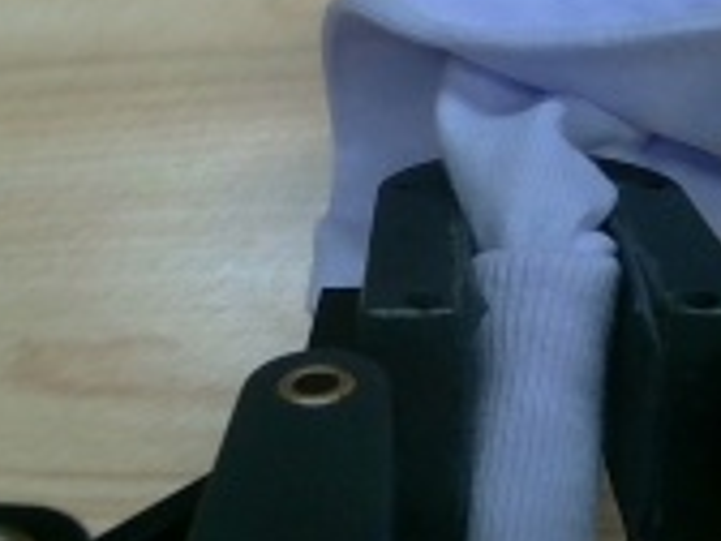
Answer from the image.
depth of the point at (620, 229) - 87 millimetres.
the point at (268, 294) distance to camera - 124 millimetres.
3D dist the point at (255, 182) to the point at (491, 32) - 47 millimetres.
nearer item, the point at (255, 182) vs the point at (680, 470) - The point at (680, 470).
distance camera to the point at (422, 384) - 77 millimetres.
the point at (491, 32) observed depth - 95 millimetres.
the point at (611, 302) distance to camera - 85 millimetres.
